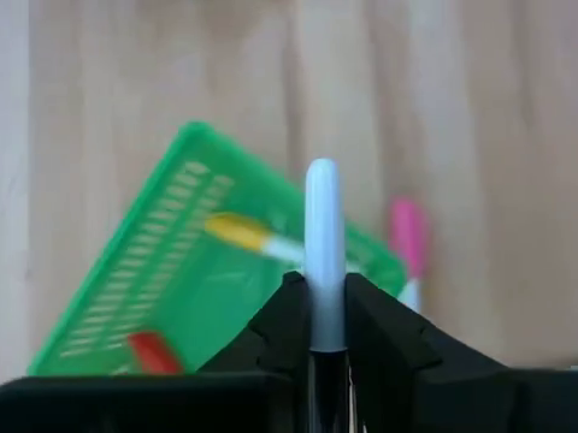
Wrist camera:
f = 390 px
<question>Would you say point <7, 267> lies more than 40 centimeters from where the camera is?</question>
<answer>No.</answer>
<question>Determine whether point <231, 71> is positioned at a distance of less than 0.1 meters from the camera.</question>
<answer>No.</answer>
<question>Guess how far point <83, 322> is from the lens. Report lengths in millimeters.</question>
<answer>187 millimeters.</answer>
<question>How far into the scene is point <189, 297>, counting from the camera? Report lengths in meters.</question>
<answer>0.216 meters.</answer>
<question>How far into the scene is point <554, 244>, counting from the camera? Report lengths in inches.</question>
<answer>6.7 inches.</answer>
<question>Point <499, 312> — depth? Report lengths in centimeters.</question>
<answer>17.4 centimeters.</answer>
